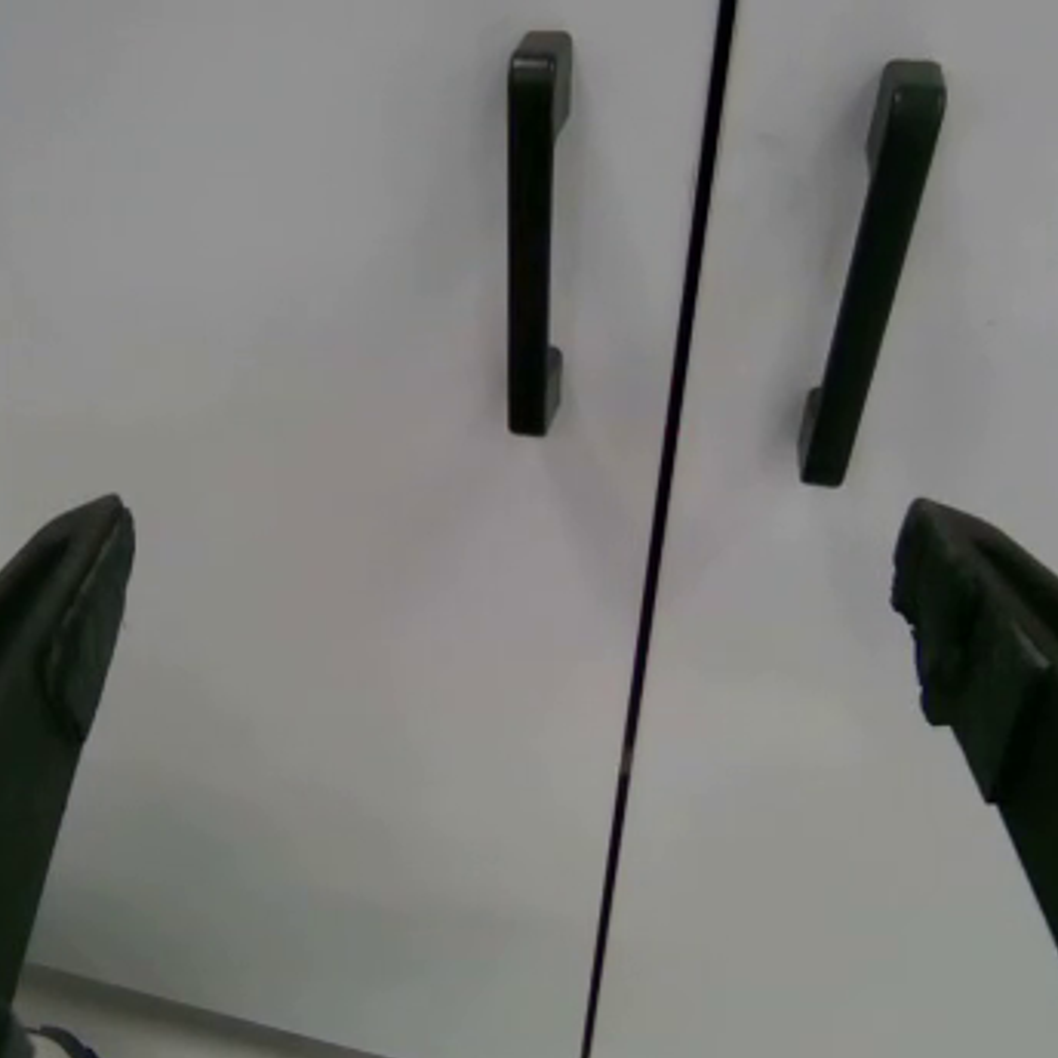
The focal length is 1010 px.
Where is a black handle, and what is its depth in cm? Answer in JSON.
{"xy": [908, 109], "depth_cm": 20.5}
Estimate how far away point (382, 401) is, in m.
0.312
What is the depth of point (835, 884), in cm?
40.3
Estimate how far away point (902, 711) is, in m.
0.338
